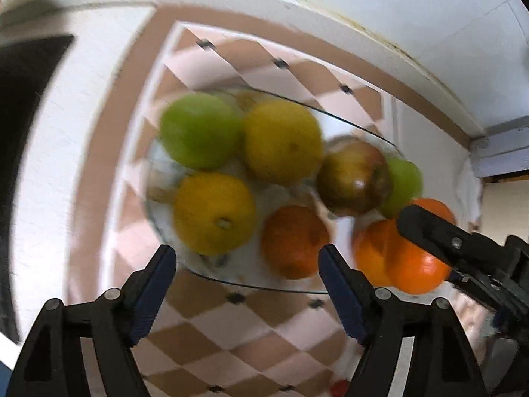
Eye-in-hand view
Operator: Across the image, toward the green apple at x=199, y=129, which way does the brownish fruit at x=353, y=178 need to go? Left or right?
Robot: left
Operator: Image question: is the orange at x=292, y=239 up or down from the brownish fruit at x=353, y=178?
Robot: down
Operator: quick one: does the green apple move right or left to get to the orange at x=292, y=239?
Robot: right
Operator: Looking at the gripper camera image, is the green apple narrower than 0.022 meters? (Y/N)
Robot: N
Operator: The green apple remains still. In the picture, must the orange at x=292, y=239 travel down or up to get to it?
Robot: up
